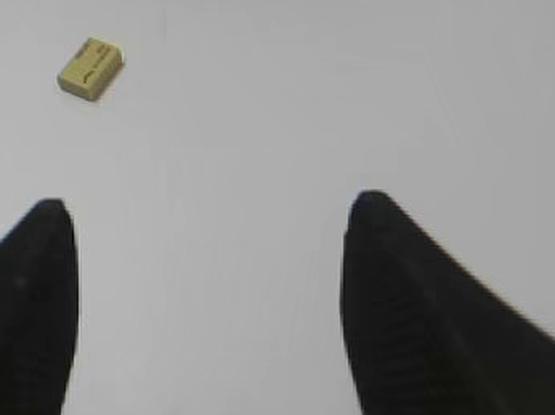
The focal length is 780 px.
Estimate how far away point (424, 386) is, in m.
0.08
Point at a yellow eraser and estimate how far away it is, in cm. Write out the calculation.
Position in the image: (87, 74)
Endpoints: (72, 94), (111, 45)
Span in the image = √((111 - 72)² + (94 - 45)²) = 63 px
Actual span ≈ 3.4 cm
Distance from the camera = focal length × actual span / span in the image = 780 × 3.4 / 63 = 42.1 cm
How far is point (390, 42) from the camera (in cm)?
42.9
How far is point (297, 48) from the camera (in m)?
0.43
